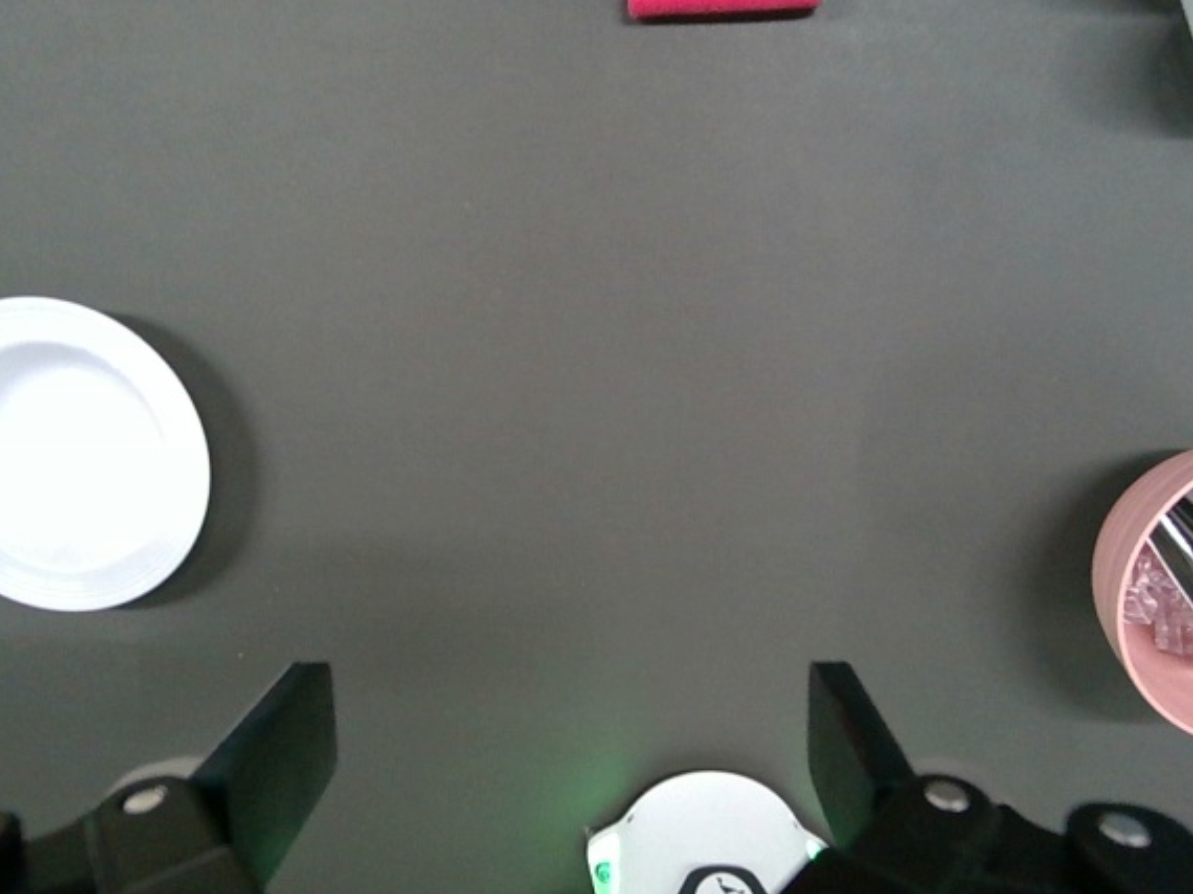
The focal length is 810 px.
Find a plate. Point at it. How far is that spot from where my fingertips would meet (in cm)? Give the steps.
Where the fingertips would meet: pixel (555, 700), depth ≈ 16.4 cm
Plate: pixel (70, 459), depth ≈ 57.2 cm
Forward = object depth − fingertip depth = 57.2 − 16.4 = 40.8 cm
Right of the fingertips ≈ -37.3 cm
Down from the fingertips ≈ -2.1 cm
Straight-line distance = √(forward² + right² + down²) = √(40.8² + (-37.3)² + (-2.1)²) = 55.3 cm
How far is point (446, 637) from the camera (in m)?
0.595
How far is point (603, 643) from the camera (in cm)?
59.1
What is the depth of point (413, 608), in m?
0.592
